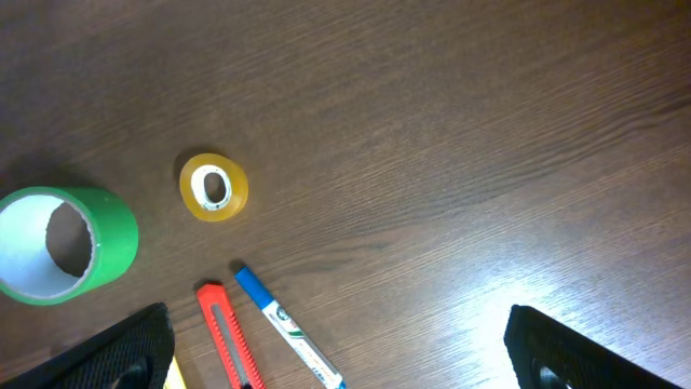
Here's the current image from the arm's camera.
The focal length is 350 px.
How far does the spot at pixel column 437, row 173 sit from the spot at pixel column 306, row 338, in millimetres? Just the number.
186

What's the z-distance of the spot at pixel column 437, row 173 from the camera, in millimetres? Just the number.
312

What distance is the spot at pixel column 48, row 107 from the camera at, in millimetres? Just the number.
307

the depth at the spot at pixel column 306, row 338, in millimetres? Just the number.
305

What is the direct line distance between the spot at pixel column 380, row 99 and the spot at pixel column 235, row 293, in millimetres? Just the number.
215

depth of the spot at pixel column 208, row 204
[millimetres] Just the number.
296

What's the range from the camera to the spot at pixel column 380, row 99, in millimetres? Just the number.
310

